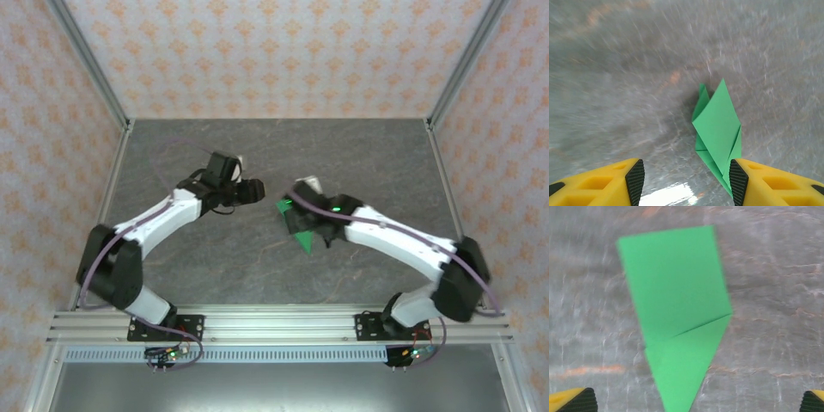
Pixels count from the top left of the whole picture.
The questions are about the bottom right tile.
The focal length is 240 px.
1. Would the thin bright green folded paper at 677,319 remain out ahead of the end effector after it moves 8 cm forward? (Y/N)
Y
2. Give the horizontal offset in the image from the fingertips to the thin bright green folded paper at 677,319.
Around 2.1 cm to the left.
